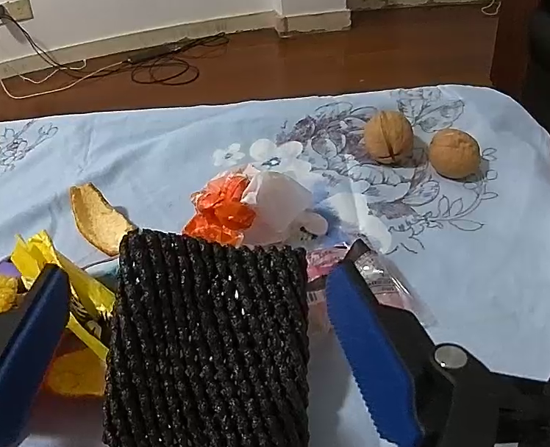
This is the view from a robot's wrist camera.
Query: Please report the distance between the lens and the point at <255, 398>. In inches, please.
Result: 6.8 inches
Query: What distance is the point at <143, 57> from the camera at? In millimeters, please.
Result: 1609 millimeters
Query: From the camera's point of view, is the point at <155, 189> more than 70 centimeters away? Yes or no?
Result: no
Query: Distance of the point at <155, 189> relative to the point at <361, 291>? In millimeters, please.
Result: 228 millimeters
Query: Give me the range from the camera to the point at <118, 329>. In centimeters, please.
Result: 16.8 centimeters
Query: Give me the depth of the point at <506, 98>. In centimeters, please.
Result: 34.3 centimeters
